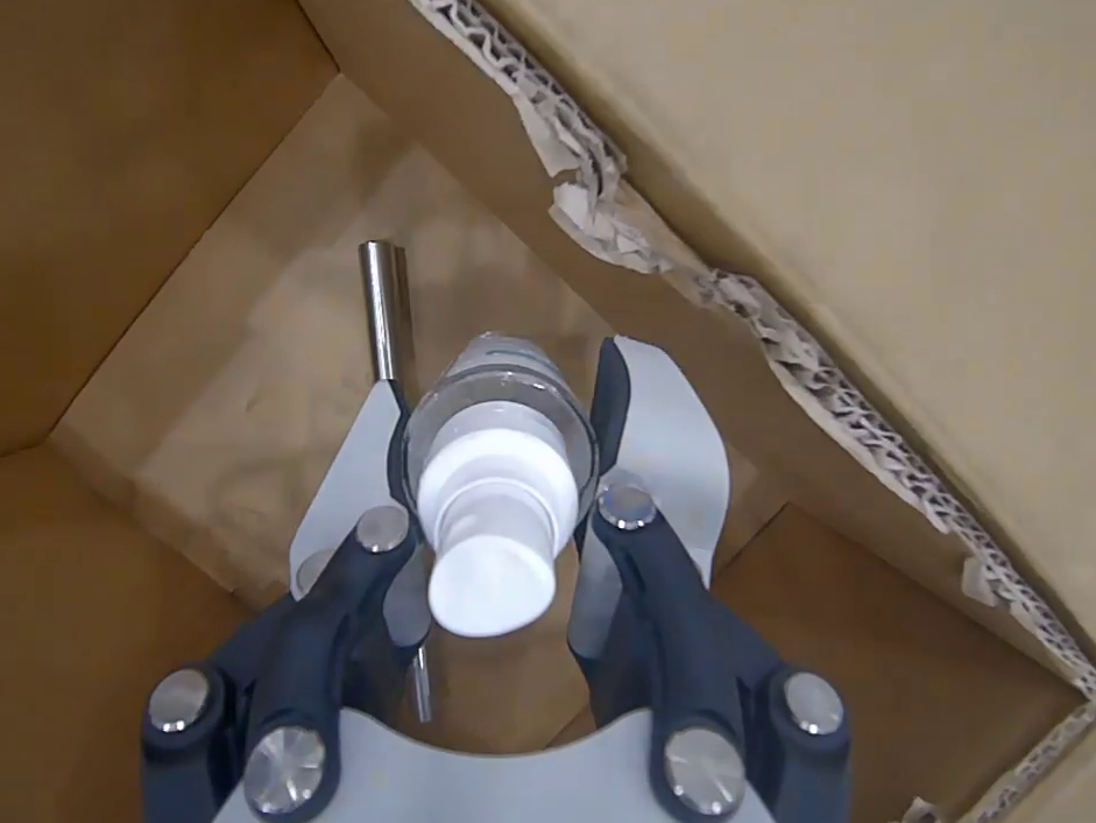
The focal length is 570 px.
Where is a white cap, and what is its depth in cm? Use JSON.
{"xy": [499, 494], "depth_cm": 8.0}
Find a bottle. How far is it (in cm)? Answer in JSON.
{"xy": [499, 443], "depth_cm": 8.7}
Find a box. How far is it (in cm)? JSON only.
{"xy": [850, 89], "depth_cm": 10.1}
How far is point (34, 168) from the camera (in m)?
0.14
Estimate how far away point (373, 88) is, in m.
0.22
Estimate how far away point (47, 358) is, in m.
0.21
